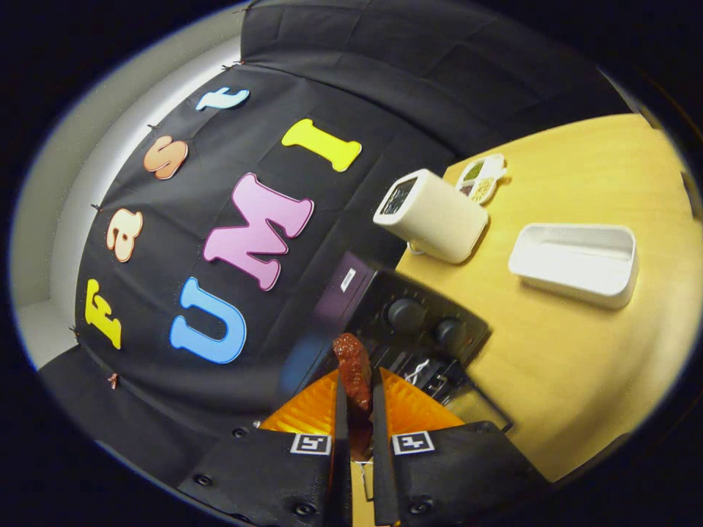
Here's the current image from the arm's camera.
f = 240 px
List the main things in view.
Gripper, sausage-like food, black oven, white containers, table, colorful letters, black curtain

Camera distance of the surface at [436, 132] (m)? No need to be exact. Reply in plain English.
0.84 m or so.

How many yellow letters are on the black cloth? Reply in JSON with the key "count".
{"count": 2}

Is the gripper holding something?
Yes, it is holding a reddish-brown, sausage-like item.

